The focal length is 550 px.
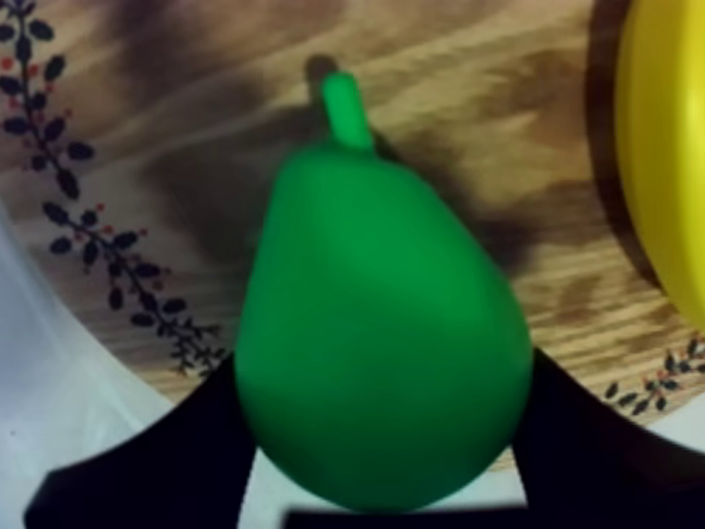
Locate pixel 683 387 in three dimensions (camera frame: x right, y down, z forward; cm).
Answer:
(14.1, 5.3, 19.7)

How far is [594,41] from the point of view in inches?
5.13

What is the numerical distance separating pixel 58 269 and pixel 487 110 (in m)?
0.14

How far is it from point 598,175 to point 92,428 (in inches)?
8.60

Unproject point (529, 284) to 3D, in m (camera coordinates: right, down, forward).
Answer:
(0.058, 0.007, 0.173)

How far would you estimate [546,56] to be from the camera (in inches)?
5.28

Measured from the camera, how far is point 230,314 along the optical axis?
7.04 inches

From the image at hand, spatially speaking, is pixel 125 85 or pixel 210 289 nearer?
pixel 125 85

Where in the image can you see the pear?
[375, 352]

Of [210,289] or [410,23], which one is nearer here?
[410,23]

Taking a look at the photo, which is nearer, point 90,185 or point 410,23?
point 410,23

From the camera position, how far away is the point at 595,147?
147 mm

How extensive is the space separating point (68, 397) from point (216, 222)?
0.358 ft

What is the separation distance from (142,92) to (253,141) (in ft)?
0.12

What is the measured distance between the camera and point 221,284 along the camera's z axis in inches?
6.82

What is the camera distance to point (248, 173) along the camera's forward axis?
6.02 inches

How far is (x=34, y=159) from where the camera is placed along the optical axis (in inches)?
5.66

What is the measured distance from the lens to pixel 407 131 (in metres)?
0.15
